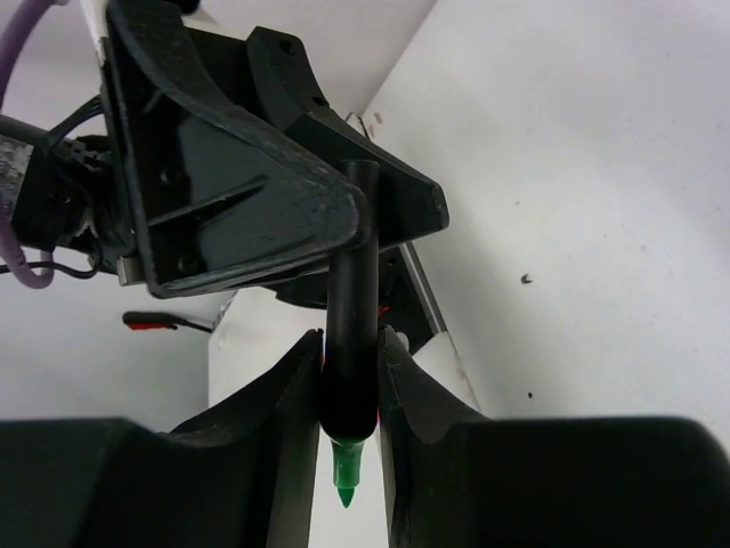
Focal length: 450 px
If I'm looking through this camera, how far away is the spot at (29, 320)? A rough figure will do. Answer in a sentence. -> In this image, the depth of the spot at (29, 320) is roughly 0.78 m.
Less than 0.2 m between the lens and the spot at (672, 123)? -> No
